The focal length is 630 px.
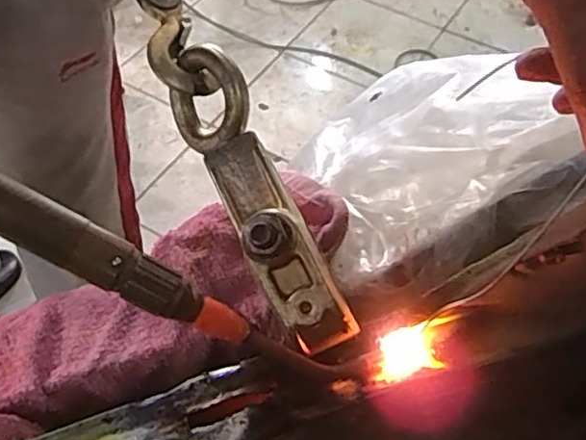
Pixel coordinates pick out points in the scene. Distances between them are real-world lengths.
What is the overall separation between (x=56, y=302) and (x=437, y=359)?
27.5 cm

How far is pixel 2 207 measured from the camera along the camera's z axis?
0.962ft

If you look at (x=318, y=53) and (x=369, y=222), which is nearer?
(x=369, y=222)

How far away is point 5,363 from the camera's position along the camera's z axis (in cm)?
41.3

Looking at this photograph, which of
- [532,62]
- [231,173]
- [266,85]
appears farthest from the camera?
[266,85]

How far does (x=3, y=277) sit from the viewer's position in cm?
118.1

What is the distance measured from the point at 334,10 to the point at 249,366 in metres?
1.556

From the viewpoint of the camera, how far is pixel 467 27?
1.738 metres

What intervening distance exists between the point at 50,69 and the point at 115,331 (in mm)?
229

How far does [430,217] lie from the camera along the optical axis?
43.2cm

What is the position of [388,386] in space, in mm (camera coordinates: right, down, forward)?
(55, 96, 360)

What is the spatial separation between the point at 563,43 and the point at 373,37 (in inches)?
59.80

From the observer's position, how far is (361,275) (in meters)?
0.413

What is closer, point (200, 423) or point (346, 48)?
point (200, 423)

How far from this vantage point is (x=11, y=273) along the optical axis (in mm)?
1207

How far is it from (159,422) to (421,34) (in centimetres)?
156.3

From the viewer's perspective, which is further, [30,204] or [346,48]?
[346,48]

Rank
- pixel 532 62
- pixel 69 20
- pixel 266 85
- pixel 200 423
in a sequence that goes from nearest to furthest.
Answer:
pixel 532 62, pixel 200 423, pixel 69 20, pixel 266 85

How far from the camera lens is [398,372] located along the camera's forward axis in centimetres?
36.4

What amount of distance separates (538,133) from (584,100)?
14.8 centimetres

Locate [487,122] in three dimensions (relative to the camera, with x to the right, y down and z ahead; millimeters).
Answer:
(124, -62, 407)

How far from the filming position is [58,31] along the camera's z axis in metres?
0.485

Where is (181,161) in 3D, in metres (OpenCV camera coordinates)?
(-0.253, -0.133, 1.424)
